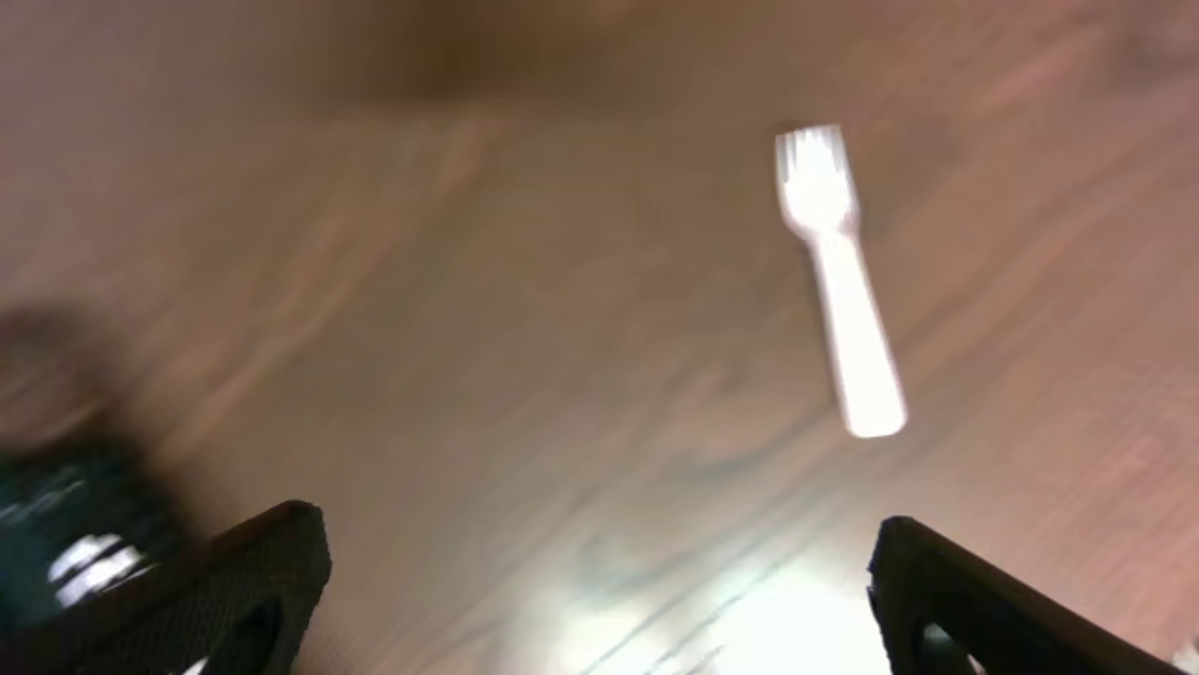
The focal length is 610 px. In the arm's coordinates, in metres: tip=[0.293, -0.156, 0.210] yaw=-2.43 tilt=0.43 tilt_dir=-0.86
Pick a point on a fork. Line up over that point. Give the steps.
Fork: pixel (817, 197)
Spot straight below the gripper: (596, 405)
Offset right in the picture: about 0.112 m
Offset up in the picture: about 0.105 m
Picture right, in the arm's axes = (cos(yaw), sin(yaw)) = (cos(-2.43), sin(-2.43)) = (-0.757, -0.653)
Picture up, in the arm's axes = (-sin(yaw), cos(yaw)) = (0.653, -0.757)
Move = offset right * picture right + offset up * picture up = 0.112 * (-0.757, -0.653) + 0.105 * (0.653, -0.757) = (-0.016, -0.153) m
Goal = tip + move = (0.293, -0.156) + (-0.016, -0.153) = (0.277, -0.309) m
Length of the move = sqrt((-0.016)^2 + (-0.153)^2) = 0.154 m
Lined up already (within 0.02 m)? 0.154 >= 0.02, so no
